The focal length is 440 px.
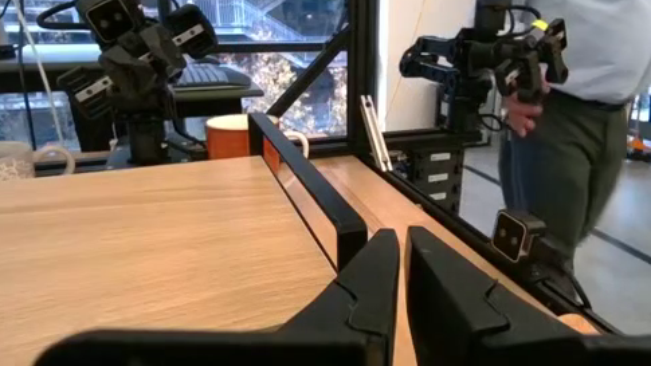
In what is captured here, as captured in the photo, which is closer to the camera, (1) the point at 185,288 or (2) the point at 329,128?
(1) the point at 185,288

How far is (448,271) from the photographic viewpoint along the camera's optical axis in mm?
76

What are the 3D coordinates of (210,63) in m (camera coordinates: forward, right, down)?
(1.438, -0.372, -0.389)

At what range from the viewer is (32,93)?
1017mm

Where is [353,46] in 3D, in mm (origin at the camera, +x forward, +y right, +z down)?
(772, 52, -246)

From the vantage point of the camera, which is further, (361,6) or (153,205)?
(361,6)

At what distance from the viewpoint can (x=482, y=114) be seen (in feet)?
2.971

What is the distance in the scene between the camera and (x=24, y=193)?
0.887 ft

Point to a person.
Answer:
(600, 61)

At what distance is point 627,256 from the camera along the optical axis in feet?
6.625

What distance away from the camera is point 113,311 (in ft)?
0.540

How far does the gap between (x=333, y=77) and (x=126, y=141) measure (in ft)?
1.287

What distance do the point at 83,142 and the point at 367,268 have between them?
1142mm

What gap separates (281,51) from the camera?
3.701 meters

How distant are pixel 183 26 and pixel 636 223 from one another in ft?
8.741

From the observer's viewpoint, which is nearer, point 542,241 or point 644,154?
point 542,241

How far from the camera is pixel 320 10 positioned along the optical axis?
11.754 feet

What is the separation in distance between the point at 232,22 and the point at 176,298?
12.011 feet
